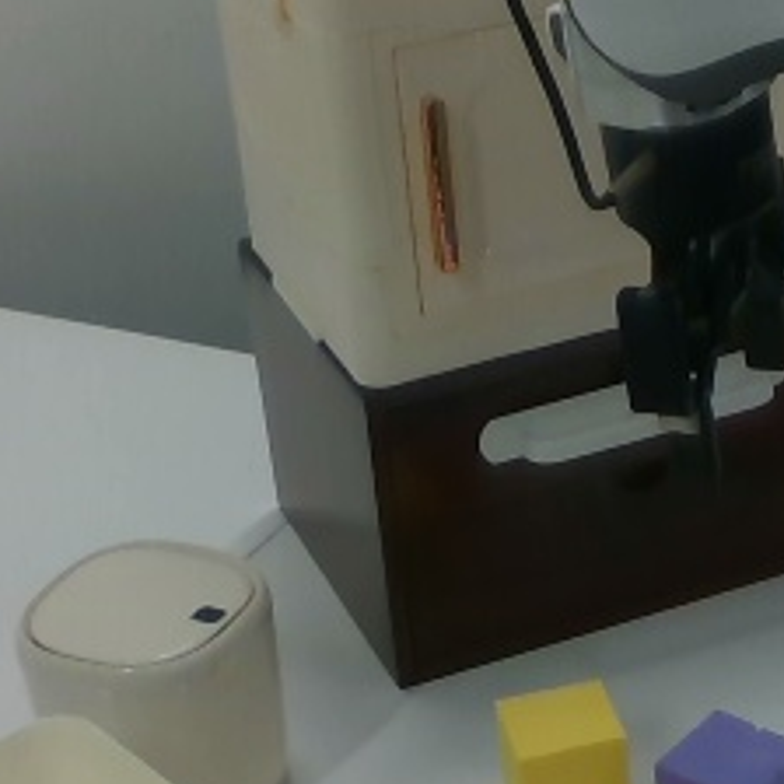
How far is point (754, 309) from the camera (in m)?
1.040
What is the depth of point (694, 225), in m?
0.931
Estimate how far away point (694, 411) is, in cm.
96.8
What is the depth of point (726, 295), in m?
0.960
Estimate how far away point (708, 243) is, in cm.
95.2
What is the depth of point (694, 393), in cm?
95.9
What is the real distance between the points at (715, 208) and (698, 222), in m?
0.010
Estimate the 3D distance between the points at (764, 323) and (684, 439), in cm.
10.0
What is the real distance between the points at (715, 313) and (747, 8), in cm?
23.8
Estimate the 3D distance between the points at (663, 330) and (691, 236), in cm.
4.4
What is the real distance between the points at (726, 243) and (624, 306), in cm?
6.9
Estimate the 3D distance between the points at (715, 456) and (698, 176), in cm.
13.6
